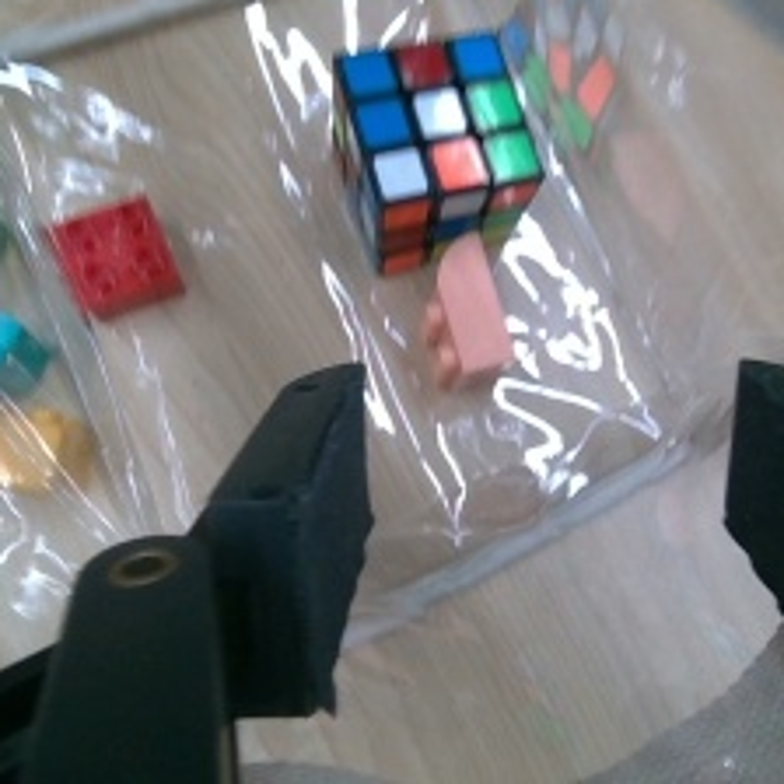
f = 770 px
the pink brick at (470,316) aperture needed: 1.0 inches.
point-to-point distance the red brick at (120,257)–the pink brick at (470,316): 4.6 inches.
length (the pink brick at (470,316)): 1.8 inches.
